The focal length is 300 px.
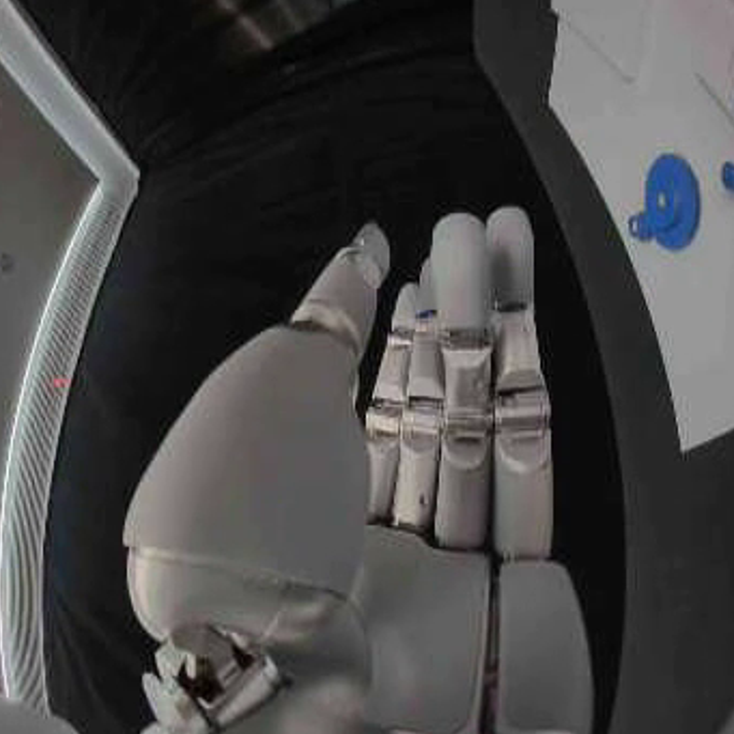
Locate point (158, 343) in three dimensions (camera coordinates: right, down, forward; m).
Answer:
(-0.698, -0.059, 0.820)

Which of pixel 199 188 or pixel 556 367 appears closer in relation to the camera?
pixel 556 367

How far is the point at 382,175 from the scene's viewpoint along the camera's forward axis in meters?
0.761

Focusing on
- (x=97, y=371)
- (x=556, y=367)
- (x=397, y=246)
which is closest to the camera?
(x=556, y=367)

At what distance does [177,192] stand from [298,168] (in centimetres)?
64.5

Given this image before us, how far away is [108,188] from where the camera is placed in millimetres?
1032

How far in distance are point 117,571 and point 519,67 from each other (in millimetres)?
1472

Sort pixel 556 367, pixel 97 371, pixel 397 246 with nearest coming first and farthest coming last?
pixel 556 367
pixel 397 246
pixel 97 371

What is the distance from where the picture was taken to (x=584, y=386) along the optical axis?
49.6 centimetres

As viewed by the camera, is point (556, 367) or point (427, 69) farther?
point (427, 69)

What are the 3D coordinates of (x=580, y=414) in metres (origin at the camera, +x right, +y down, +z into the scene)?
(0.416, 0.076, 0.488)

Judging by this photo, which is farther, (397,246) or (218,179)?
(218,179)

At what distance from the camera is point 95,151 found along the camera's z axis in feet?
3.035

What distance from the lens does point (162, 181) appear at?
3.629ft

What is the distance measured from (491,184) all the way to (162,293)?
1102 millimetres

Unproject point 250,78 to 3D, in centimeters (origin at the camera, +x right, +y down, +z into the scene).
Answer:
(-50.1, -105.1, 99.9)

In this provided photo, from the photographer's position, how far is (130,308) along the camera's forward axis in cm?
91.4

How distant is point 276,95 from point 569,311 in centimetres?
126.4

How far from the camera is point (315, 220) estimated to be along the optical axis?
0.774m

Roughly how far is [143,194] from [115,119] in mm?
415

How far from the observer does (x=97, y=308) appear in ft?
3.283

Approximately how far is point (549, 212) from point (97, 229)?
1859 millimetres

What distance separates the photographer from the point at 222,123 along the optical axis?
1084 mm
